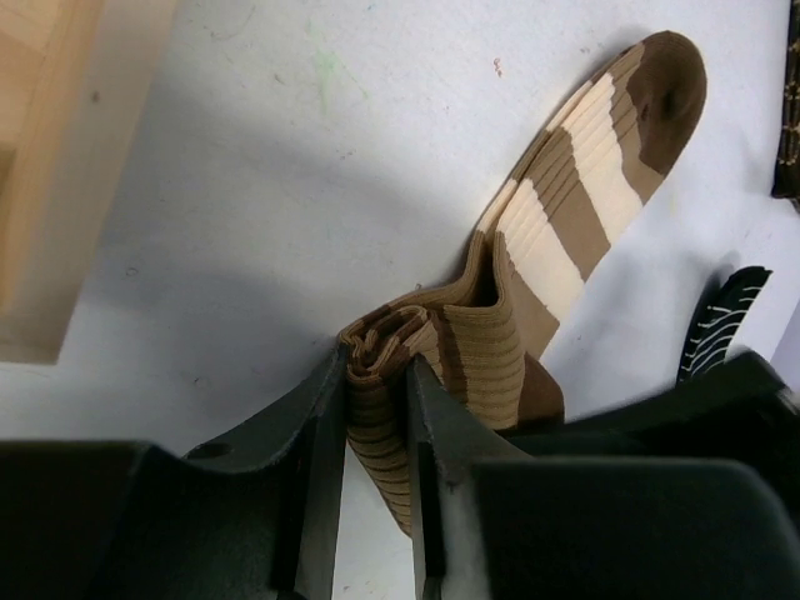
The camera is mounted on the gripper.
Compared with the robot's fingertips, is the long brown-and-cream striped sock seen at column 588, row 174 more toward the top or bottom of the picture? Top
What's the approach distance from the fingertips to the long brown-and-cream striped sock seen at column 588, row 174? About 8.9 centimeters
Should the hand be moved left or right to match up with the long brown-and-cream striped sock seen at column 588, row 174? Right
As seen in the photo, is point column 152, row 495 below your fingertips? Yes
